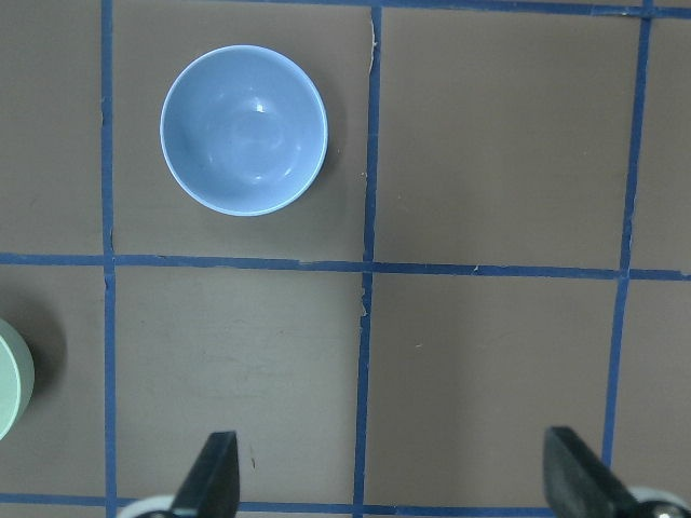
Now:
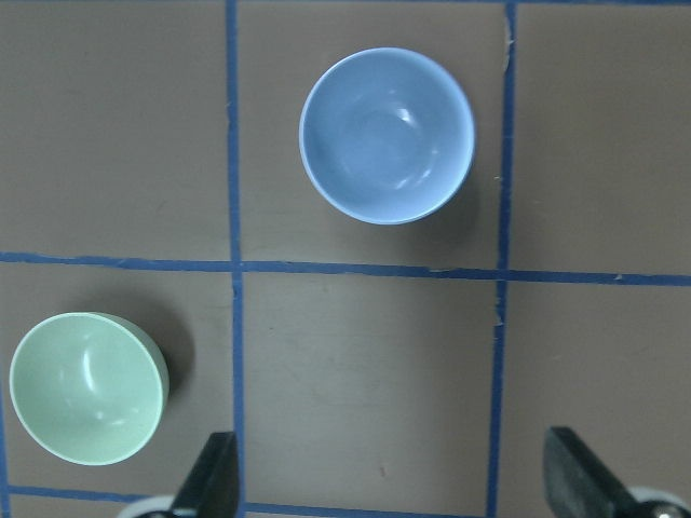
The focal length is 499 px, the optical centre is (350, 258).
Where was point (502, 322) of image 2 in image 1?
[367, 312]
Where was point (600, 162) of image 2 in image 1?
[455, 160]
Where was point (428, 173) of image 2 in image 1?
[291, 168]
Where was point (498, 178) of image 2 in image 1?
[364, 174]
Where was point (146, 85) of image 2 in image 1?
[18, 81]
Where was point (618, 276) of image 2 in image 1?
[476, 268]
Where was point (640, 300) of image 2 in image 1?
[497, 291]
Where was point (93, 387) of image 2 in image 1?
out of view
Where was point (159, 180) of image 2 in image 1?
[30, 174]
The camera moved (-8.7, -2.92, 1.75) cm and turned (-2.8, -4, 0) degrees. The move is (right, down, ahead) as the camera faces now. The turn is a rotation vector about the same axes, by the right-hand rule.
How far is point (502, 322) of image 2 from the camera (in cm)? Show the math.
Same point in image 1: (367, 312)
Lens distortion: small
Corrected for the turn = (367, 312) rotated by (2.8, 4, 0) degrees = (402, 288)
Disparity in x = 402 - 502 = -100 px
Pixels from centre = 402 - 350 = 52 px
Depth = (focal length · move right - pixels from centre · move ahead) / disparity = (499 · (-8.7) - 52 · 1.75) / (-100) = (-4341.3 - 91) / (-100) = -4432.3 / (-100) = 44.3 cm
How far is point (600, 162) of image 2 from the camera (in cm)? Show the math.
Same point in image 1: (455, 160)
Lens distortion: small
Corrected for the turn = (455, 160) rotated by (2.8, 4, 0) degrees = (493, 132)
Disparity in x = 493 - 600 = -107 px
Pixels from centre = 493 - 350 = 143 px
Depth = (focal length · move right - pixels from centre · move ahead) / disparity = (499 · (-8.7) - 143 · 1.75) / (-107) = (-4341.3 - 250.25) / (-107) = -4591.55 / (-107) = 42.9 cm
